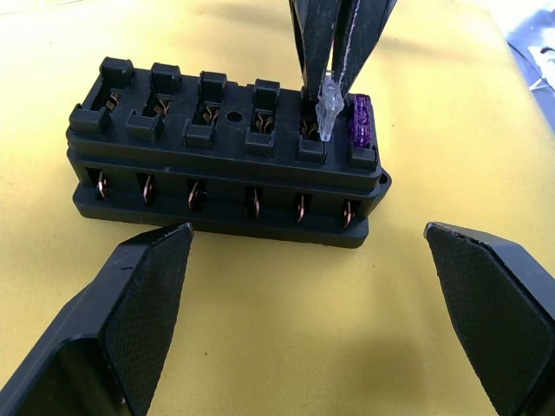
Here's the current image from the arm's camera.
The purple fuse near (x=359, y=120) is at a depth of 10 centimetres.
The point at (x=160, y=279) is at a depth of 8 centimetres.
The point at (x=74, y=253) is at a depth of 10 centimetres.
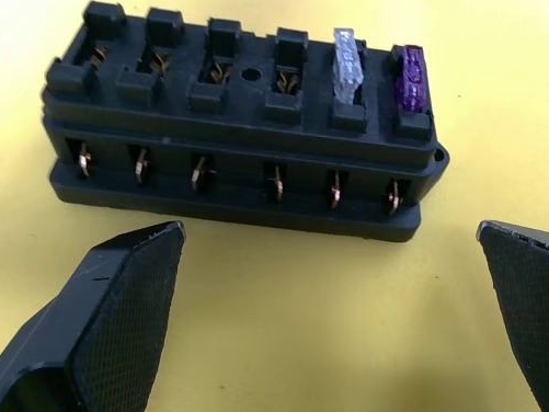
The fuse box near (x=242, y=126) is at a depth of 9 centimetres.
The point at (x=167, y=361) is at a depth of 9 centimetres.
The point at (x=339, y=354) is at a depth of 9 centimetres.
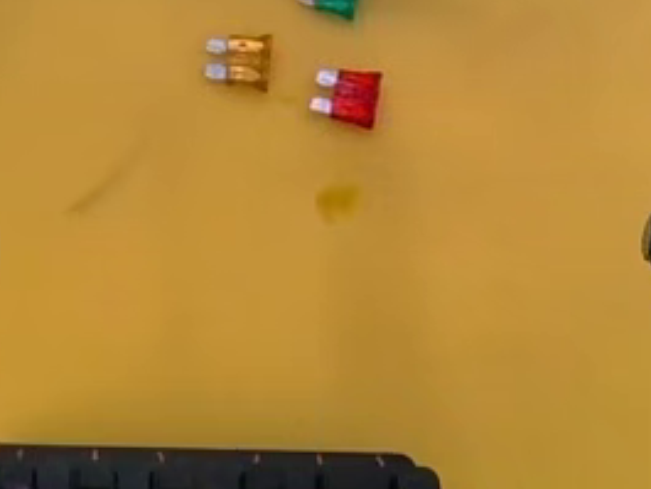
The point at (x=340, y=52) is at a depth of 29 centimetres.
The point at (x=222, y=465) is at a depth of 19 centimetres.
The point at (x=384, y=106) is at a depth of 29 centimetres.
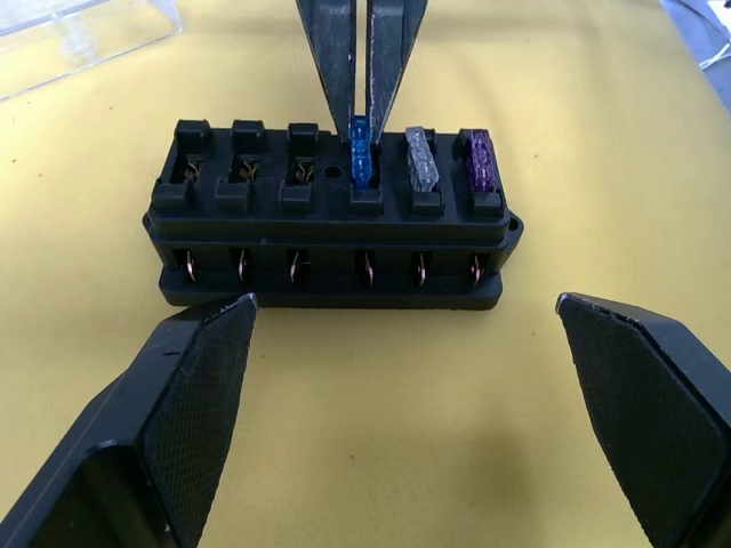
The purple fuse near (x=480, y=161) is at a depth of 11 centimetres.
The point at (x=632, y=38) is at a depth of 21 centimetres.
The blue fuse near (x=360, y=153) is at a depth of 11 centimetres.
